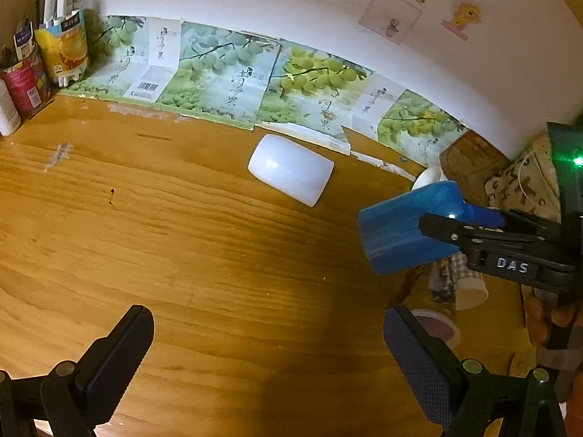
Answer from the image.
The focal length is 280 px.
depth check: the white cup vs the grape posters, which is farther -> grape posters
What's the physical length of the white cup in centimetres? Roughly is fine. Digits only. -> 9
